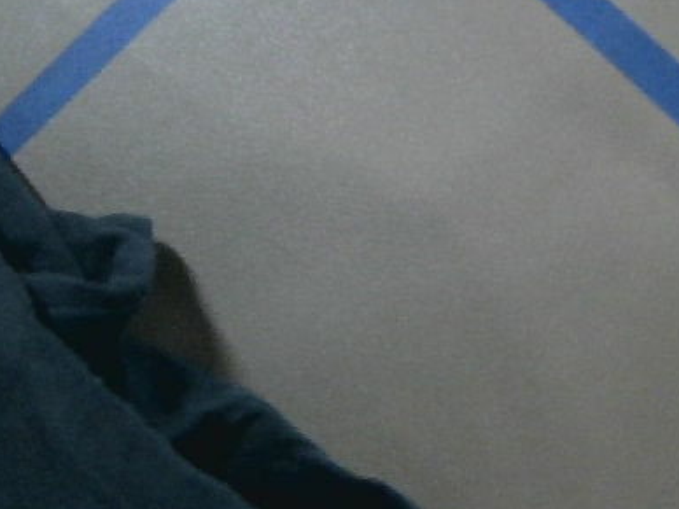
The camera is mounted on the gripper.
Query: Is pixel (672, 230) more distant from the camera than 0.08 metres?
Result: Yes.
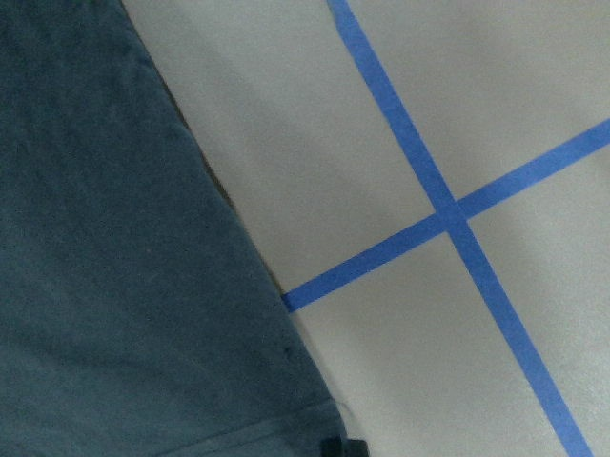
Query: Is pixel (459, 357) more distant from the camera than 0.1 metres?
Result: Yes.
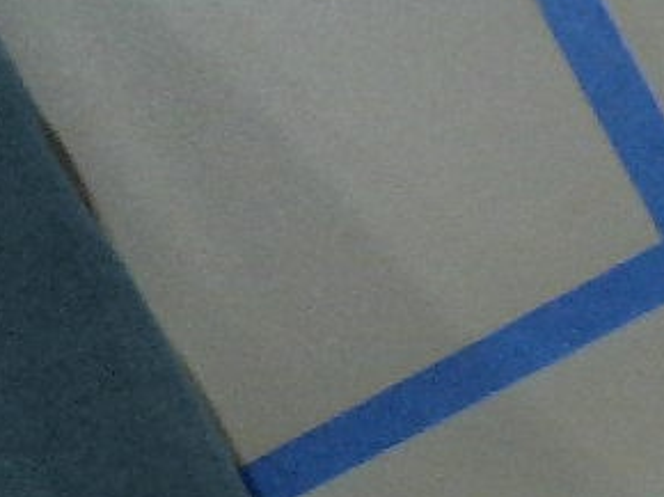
Query: Is pixel (607, 340) more distant from the camera than 0.4 metres?
Result: No.
